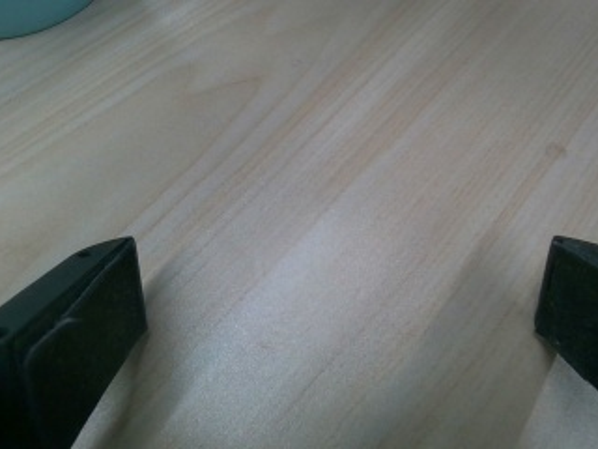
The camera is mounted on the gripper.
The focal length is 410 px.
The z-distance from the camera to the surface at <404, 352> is 10.0 centimetres.
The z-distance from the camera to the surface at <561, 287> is 8.2 centimetres.
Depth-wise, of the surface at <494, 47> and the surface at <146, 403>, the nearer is the surface at <146, 403>.
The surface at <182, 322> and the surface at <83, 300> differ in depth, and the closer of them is the surface at <83, 300>.
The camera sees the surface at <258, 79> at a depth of 13.7 centimetres.
